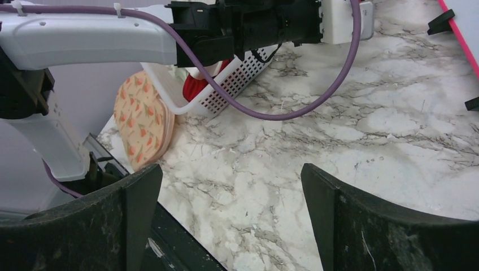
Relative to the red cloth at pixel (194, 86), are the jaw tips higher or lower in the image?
lower

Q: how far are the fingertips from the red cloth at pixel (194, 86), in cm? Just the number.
42.2

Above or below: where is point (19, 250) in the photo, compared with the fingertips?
below

